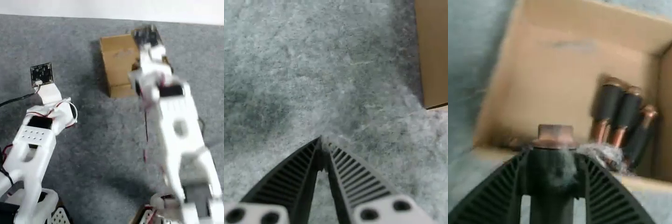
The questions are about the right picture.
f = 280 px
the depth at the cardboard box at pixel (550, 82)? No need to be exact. The depth is 11 inches.
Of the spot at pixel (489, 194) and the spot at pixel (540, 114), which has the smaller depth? Going with the spot at pixel (489, 194).
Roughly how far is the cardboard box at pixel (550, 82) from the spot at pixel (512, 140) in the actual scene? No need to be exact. Best guess: 3 inches.
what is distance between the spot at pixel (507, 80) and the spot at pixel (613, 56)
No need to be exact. I get 5 inches.
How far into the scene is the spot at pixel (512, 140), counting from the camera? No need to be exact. Roughly 10 inches from the viewpoint.
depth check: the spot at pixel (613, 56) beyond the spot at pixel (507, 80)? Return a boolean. true
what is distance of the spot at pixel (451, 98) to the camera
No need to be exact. About 10 inches.
